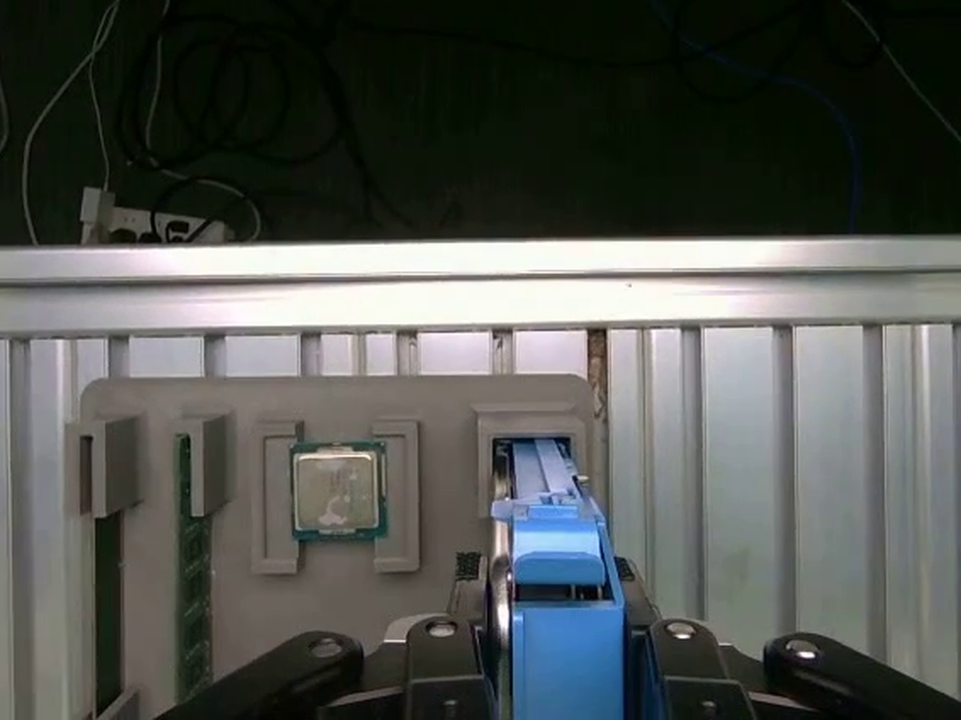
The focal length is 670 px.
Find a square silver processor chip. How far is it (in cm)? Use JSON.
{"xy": [337, 486], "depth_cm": 25.9}
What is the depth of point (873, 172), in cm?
115.7
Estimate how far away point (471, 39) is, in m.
1.130
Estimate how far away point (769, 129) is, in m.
1.150
